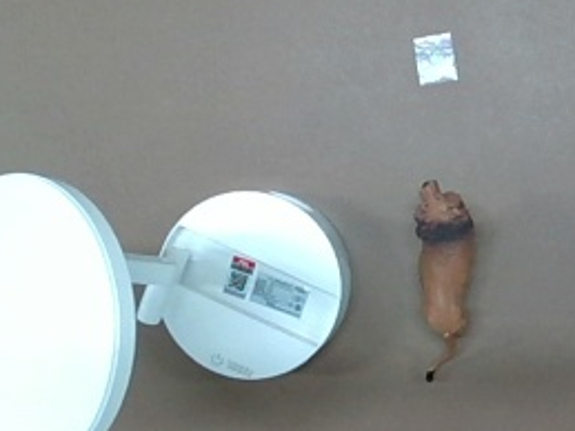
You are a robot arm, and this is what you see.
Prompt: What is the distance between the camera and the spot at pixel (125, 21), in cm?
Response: Roughly 58.2 centimetres from the viewpoint.

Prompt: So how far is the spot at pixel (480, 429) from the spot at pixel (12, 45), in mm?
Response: I get 395 millimetres.

